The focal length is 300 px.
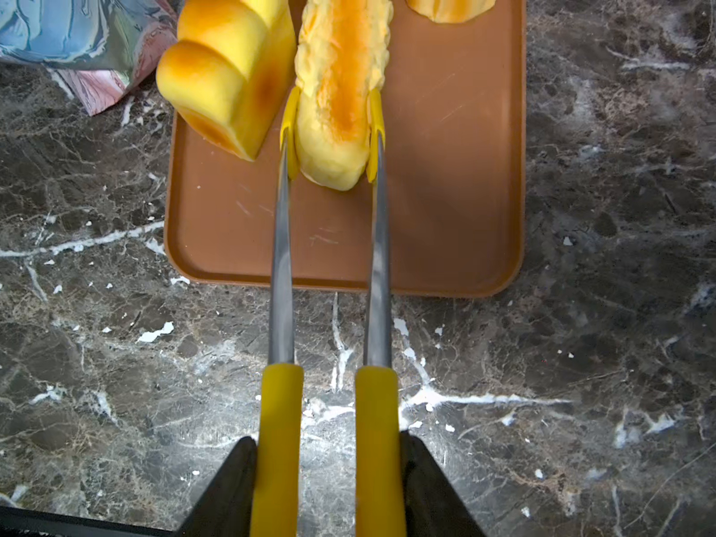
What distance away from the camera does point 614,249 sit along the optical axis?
0.814 ft

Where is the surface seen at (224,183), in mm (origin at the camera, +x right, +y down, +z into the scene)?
(-109, -64, 235)

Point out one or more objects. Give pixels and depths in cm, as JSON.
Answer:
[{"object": "glossy segmented loaf", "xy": [226, 78], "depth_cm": 17.4}]

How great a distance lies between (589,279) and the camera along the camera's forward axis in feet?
0.803

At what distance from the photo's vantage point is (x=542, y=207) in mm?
249

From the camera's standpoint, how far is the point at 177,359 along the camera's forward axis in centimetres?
22.3

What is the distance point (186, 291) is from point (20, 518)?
21.1 cm

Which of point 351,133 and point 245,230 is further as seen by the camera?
point 245,230

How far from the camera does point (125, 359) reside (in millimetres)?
220

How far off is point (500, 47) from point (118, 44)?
0.283m

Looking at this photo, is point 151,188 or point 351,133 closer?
point 351,133

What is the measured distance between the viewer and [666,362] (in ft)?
0.790

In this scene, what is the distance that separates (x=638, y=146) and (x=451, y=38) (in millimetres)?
162

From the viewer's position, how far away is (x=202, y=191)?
23.4 cm

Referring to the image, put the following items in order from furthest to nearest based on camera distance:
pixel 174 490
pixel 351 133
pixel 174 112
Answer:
1. pixel 174 112
2. pixel 174 490
3. pixel 351 133

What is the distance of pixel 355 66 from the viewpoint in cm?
19.6

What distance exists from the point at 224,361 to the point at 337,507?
0.131 m

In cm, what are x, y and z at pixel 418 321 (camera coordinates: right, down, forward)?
(4.4, 3.8, 23.6)
